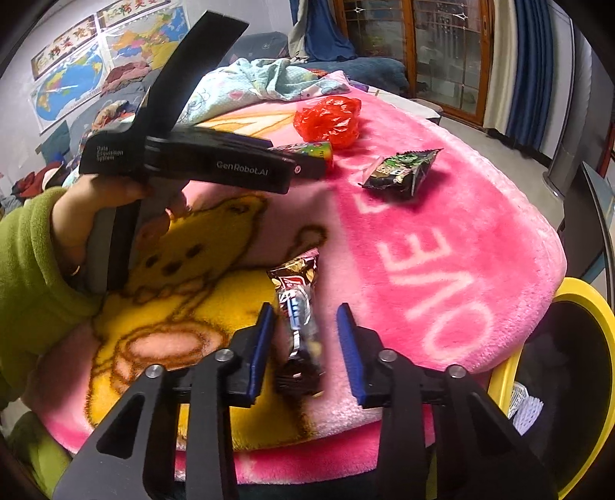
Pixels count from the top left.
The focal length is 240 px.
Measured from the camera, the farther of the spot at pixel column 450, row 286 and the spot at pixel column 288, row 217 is the spot at pixel column 288, row 217.
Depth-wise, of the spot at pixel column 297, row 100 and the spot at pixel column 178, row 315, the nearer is the spot at pixel column 178, row 315.
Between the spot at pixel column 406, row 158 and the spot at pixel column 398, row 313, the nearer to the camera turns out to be the spot at pixel column 398, row 313.
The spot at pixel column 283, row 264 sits 14 cm from the camera.
